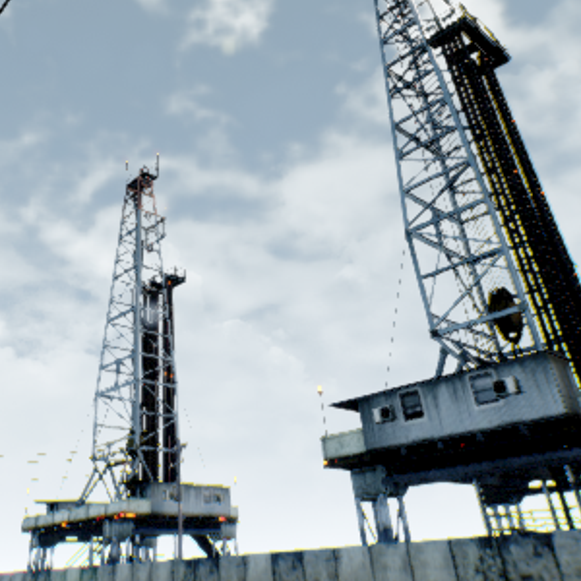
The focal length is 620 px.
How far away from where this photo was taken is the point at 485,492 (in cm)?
3257

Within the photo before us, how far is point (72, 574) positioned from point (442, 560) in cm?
1738

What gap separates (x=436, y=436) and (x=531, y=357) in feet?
13.3

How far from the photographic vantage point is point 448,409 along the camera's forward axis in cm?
2245

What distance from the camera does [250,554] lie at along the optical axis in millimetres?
22056

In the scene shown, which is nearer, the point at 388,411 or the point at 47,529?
the point at 388,411

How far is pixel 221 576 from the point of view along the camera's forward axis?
894 inches

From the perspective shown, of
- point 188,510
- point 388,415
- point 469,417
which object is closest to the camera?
point 469,417

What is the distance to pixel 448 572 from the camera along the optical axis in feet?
58.6

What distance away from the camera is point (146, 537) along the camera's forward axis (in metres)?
53.4

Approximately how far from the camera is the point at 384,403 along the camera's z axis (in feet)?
78.9

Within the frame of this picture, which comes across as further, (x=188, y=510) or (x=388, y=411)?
(x=188, y=510)

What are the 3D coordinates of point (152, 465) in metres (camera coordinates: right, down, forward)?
(-11.57, 13.29, 52.43)

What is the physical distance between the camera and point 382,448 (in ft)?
78.0

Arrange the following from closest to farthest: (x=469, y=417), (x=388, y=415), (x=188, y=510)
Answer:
(x=469, y=417), (x=388, y=415), (x=188, y=510)

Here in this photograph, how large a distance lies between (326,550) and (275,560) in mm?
2009

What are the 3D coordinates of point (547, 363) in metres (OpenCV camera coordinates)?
(7.35, 1.76, 20.68)

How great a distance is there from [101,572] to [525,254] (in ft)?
70.0

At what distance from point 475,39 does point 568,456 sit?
20.3 metres

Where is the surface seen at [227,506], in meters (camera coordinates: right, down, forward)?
(-4.90, 14.17, 46.80)

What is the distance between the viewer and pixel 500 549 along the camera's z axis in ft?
56.2

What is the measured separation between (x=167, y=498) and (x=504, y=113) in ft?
101
